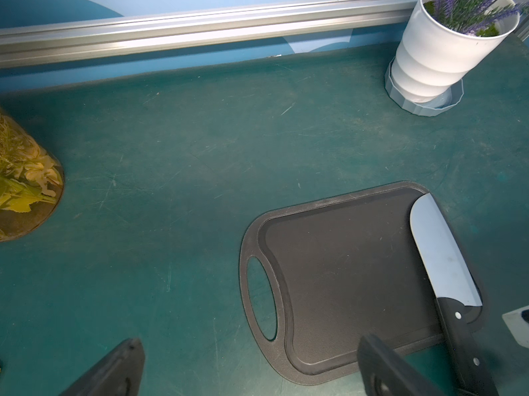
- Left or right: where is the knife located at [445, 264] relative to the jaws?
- Right, judging by the image.
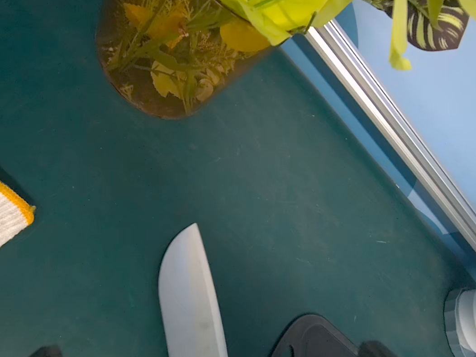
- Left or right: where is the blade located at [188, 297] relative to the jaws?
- Left, judging by the image.
